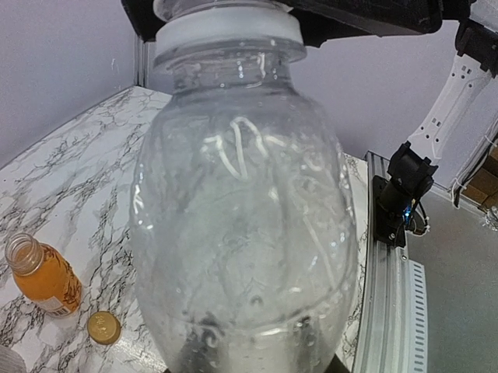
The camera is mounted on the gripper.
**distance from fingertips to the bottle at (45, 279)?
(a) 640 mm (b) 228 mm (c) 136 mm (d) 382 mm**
b

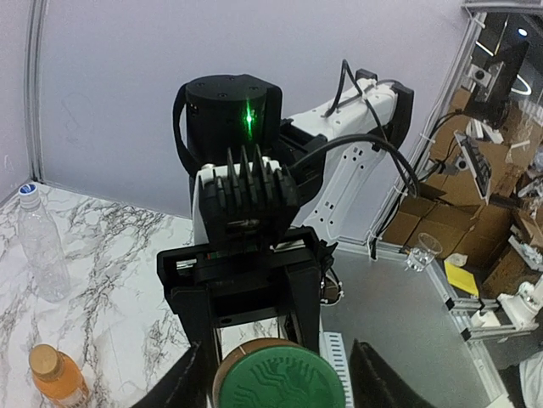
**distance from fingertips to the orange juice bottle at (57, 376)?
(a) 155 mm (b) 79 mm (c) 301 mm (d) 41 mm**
c

